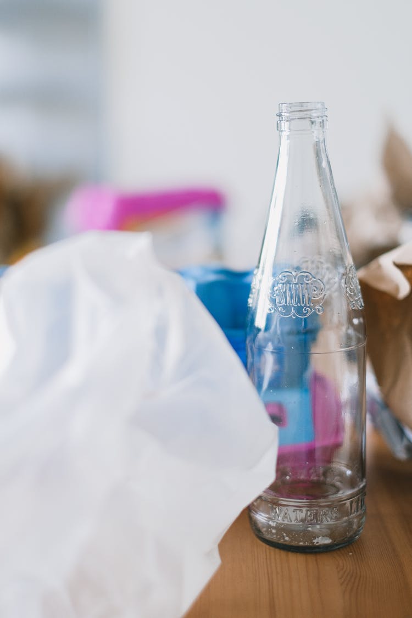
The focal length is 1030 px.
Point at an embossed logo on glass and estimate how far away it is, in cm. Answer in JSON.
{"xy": [296, 294], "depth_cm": 56.1}
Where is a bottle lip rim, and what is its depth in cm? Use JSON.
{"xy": [302, 109], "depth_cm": 54.5}
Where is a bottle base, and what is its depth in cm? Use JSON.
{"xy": [308, 522], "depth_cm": 55.4}
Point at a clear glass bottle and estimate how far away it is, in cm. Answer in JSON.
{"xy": [308, 350], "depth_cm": 56.6}
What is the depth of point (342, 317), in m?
0.567
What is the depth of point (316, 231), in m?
0.564
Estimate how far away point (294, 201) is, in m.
0.563
